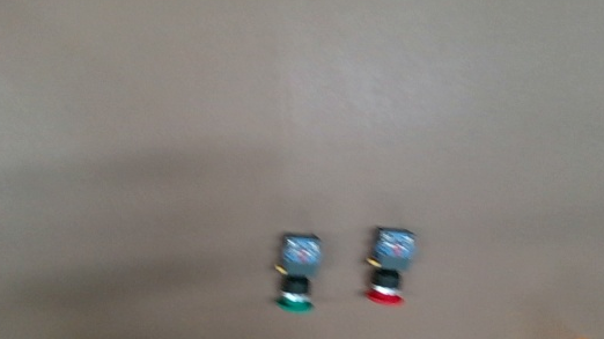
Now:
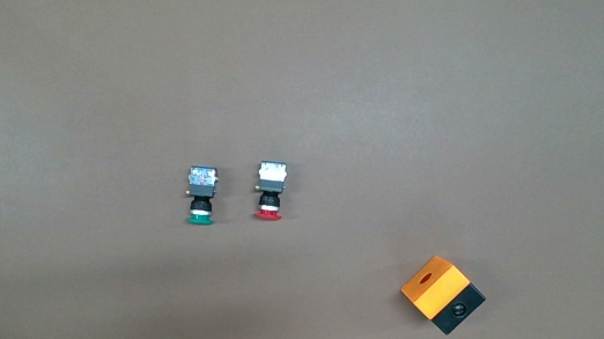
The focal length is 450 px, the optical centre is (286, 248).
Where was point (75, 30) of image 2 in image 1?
[122, 44]
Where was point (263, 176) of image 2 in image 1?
[381, 250]
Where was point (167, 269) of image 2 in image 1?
out of view
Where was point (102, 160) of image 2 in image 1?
[161, 224]
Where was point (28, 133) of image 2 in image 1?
[56, 188]
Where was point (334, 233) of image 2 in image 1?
[461, 313]
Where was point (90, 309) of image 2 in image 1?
out of view
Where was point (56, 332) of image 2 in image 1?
out of view
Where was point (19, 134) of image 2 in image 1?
[43, 189]
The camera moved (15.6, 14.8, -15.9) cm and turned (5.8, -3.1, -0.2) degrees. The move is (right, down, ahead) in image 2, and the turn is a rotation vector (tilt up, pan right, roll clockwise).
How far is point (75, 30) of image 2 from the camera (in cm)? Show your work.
In image 1: (122, 44)
Lens distortion: small
Without the rotation = (122, 44) rotated by (-5.8, 3.1, 0.2) degrees = (155, 99)
Shift in x = 155 - 75 = 80 px
Pixels from centre = 155 - 286 = -131 px
Depth = (focal length · move right - pixels from centre · move ahead) / shift = (450 · 15.6 - (-131) · (-15.9)) / 80 = (7020 - 2082.9) / 80 = 4937.1 / 80 = 61.7 cm
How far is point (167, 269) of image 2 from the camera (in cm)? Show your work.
In image 1: out of view, so can't triangulate
Depth by eye ≈ 66.0 cm
